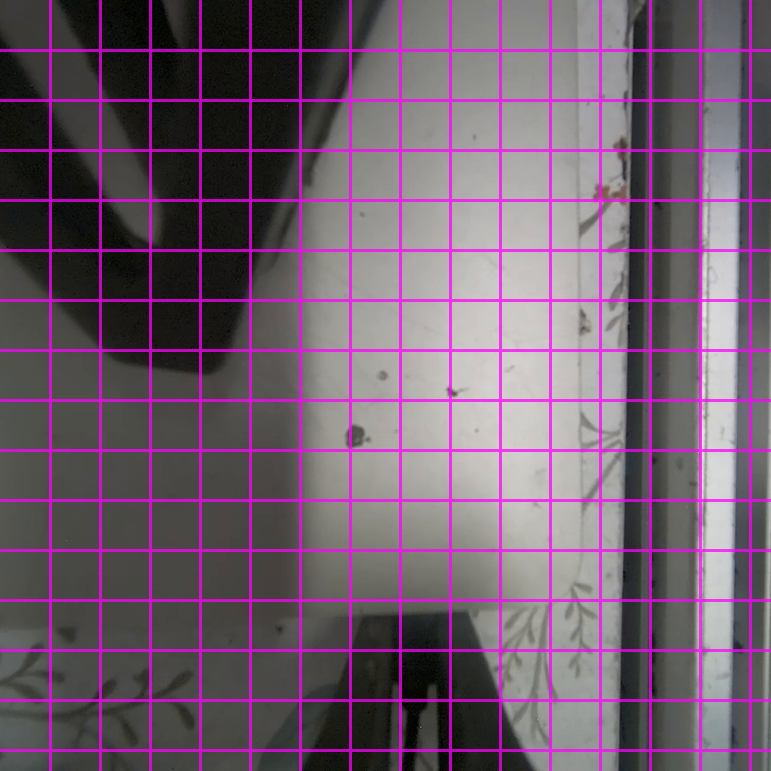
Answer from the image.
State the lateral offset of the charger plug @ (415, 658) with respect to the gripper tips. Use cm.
Left: 0.2 cm.
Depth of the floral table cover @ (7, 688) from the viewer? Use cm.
Approximately 9.7 cm.
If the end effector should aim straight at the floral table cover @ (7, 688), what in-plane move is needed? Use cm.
Left: 9.5 cm; down: 1.4 cm.
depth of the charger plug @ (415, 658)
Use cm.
Approximately 7.4 cm.
